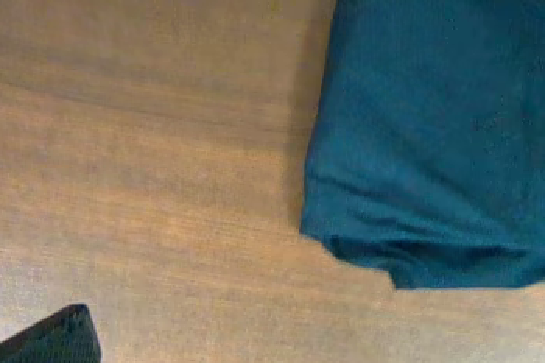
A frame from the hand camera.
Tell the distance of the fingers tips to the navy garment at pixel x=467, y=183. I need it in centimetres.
28.2
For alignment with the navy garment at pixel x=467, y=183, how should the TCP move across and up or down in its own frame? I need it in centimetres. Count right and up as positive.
[8.7, -10.9]
